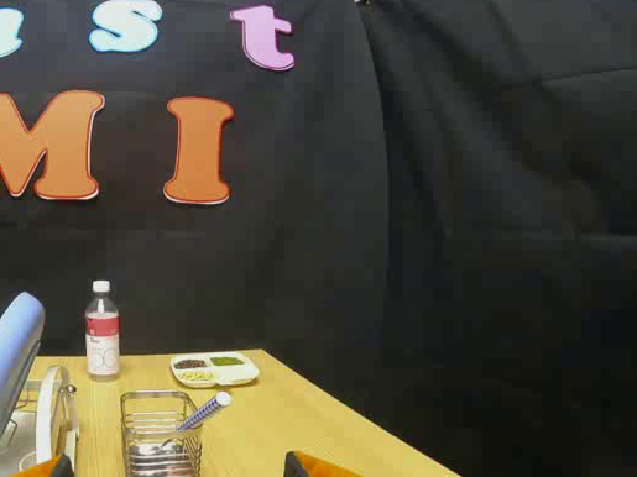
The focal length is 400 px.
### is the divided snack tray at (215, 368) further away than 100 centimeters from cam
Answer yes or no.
no

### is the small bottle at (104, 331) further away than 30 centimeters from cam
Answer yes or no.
yes

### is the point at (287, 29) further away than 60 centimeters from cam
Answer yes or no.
yes

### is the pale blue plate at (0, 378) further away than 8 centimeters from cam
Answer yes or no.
yes

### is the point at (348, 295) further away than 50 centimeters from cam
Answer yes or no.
yes

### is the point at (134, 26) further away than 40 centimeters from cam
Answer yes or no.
yes

